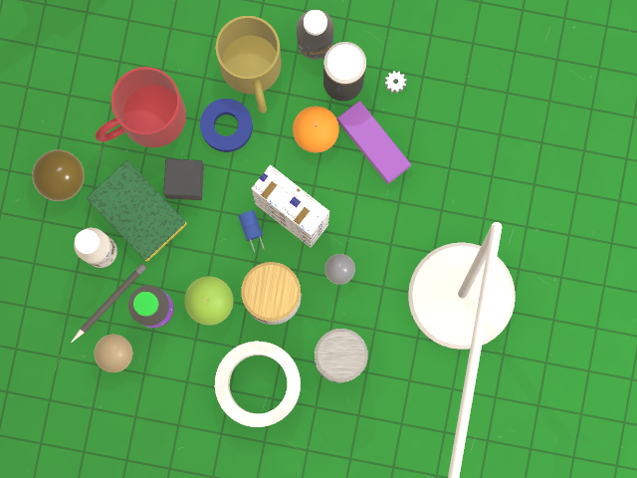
Query: If I drew a straight line from the pen at x=109, y=301 to the mug at x=249, y=56, how long would it be? Give it in feet.
Result: Just about 1.2 feet.
Query: Is the spot at x=467, y=332 more distant from the camera than 14 feet? True or false?
Result: False
Query: Say the depth of the block at x=183, y=179. Give it in feet.
Result: It's about 7.1 feet away.
Query: Report the depth value at the pen at x=109, y=301. Give it in feet.
Result: Its depth is about 7.2 feet.
